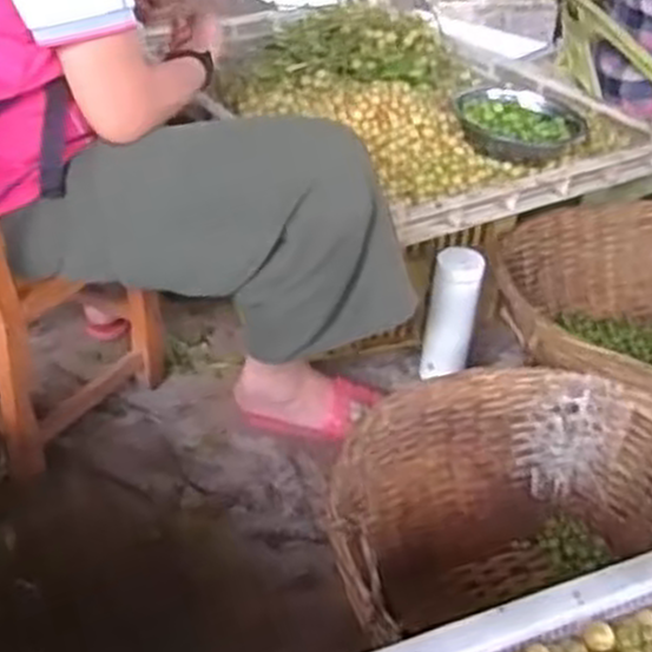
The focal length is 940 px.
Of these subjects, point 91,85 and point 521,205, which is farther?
point 521,205

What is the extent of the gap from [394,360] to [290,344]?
0.379 m

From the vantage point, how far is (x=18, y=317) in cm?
111.5

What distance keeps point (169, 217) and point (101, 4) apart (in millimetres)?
247

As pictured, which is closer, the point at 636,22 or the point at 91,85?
the point at 91,85

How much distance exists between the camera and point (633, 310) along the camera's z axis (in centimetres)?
161.9

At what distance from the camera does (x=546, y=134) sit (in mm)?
1357

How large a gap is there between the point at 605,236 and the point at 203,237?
78.8 cm

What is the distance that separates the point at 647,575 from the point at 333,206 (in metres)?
0.479

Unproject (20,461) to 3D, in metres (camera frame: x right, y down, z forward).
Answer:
(-0.400, 0.176, 1.210)

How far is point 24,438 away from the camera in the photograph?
1.214 meters

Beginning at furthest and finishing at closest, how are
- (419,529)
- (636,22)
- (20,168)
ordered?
(636,22) > (419,529) > (20,168)

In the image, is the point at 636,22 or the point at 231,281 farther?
the point at 636,22

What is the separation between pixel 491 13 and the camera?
8.778 ft

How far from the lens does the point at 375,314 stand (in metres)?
1.136

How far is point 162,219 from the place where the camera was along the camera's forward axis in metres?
1.066

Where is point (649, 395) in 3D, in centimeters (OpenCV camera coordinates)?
(39.1, 8.2, 119.3)

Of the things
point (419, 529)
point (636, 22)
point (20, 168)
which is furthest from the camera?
point (636, 22)

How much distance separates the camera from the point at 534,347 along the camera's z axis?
52.66 inches

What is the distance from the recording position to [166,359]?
1.506 m

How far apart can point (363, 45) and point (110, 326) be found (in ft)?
2.117

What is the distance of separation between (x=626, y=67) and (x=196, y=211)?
83.3 cm

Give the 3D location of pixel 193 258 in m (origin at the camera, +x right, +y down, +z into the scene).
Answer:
(-0.156, -0.080, 1.090)
